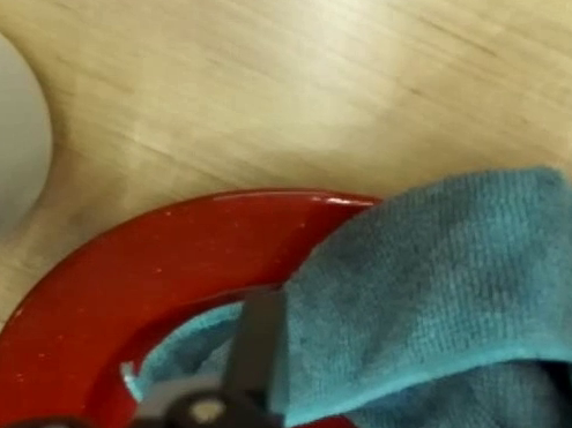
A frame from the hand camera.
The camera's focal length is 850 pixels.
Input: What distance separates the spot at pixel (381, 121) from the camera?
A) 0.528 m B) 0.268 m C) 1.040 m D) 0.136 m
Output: B) 0.268 m
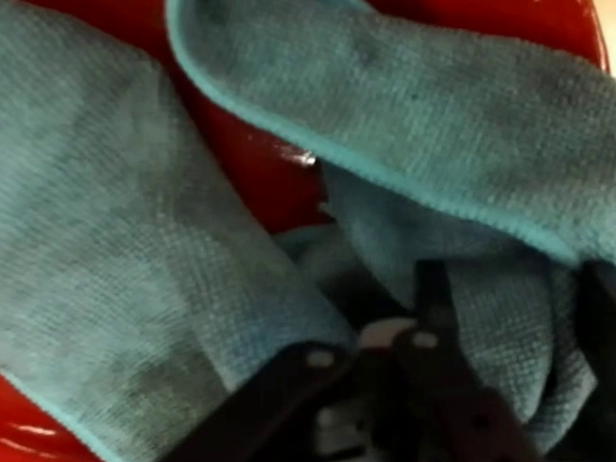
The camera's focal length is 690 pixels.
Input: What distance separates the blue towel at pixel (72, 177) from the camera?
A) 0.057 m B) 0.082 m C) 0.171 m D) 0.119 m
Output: C) 0.171 m
